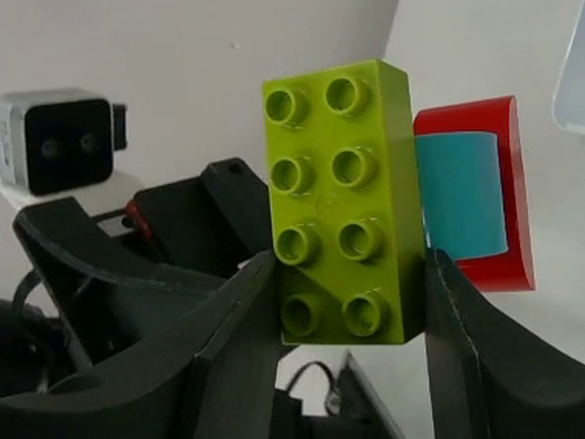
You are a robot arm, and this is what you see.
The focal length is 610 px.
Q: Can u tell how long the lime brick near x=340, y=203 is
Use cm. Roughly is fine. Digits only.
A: 6
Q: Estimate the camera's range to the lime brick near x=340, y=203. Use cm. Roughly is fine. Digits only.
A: 13
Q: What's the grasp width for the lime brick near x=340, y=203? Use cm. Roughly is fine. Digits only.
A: 3
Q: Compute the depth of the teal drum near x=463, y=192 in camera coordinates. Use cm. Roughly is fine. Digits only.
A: 15
